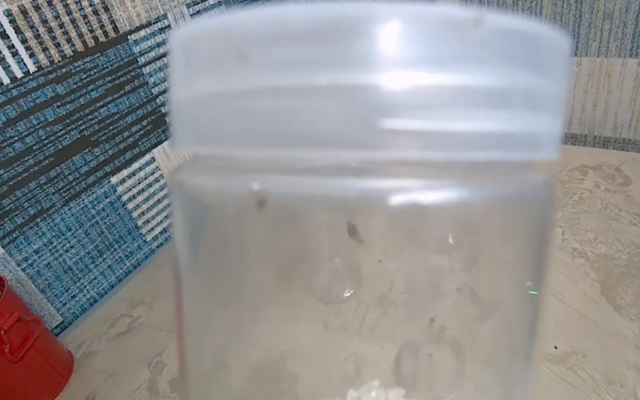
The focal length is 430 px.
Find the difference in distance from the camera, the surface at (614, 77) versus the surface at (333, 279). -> ~0.500m
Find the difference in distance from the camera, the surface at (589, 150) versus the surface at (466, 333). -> ~0.459m
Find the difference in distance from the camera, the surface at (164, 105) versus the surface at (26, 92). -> ~0.129m
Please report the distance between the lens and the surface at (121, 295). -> ~0.541m
